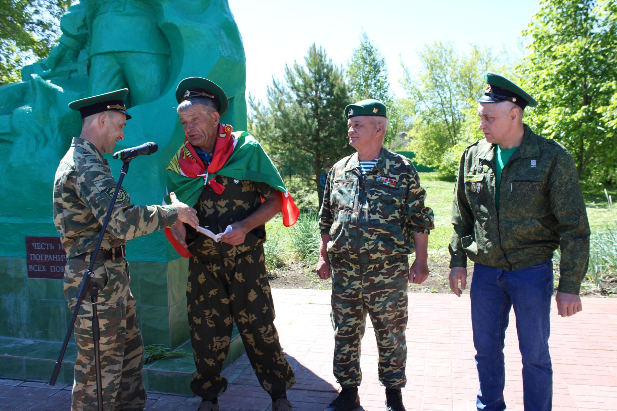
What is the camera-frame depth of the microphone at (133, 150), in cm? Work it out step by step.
Edge pixels: (113, 158), (158, 145)
Actual size parallel to the image plane: about 24.2 cm
Size in pixels = sqrt((158 - 113)^2 + (158 - 145)^2) = 47 px
Focal length: about 450 px
Distance from the camera = focal length * actual size / size in pixels = 450 * 24.2 / 47 = 231.7 cm
